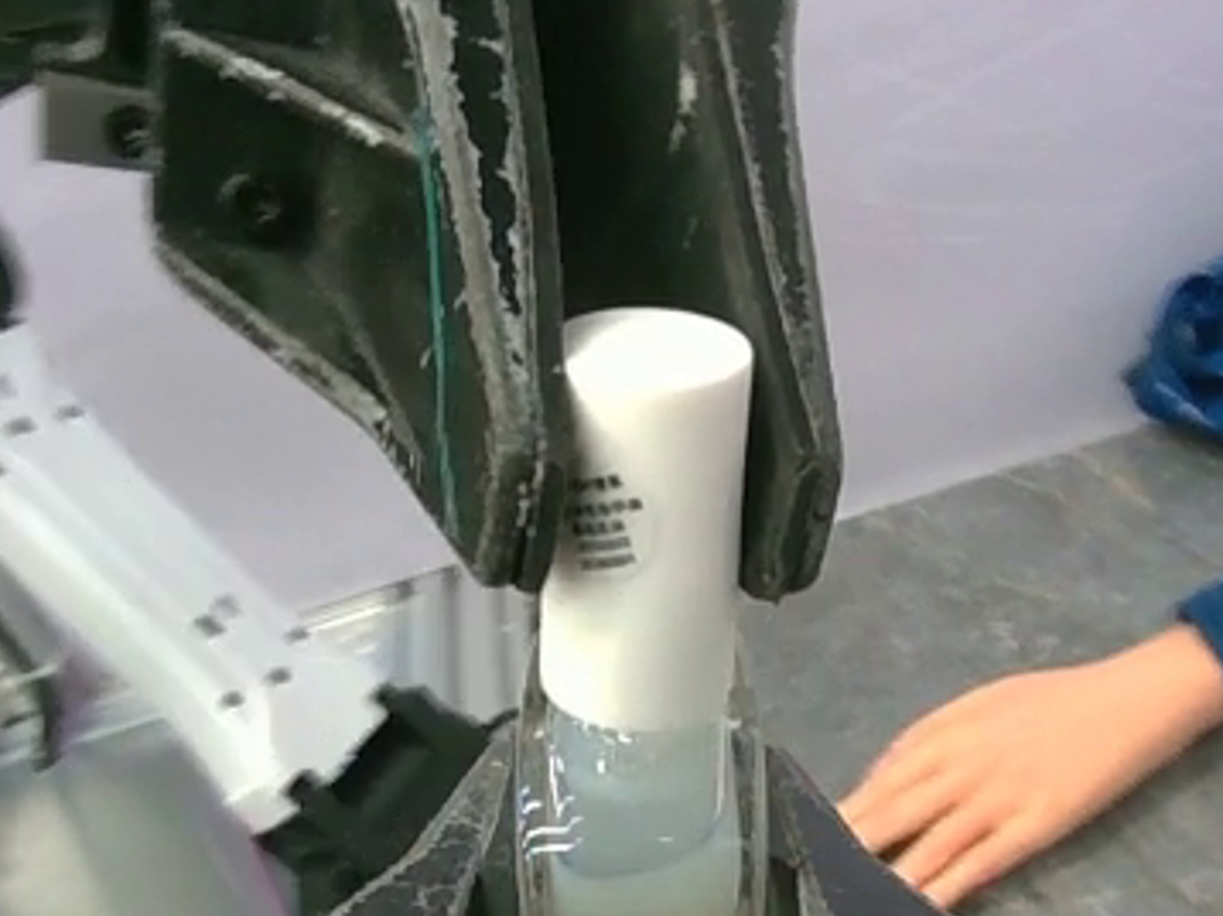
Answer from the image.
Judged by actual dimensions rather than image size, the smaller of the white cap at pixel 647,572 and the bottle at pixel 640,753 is the white cap.
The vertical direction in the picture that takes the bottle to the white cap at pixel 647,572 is up.
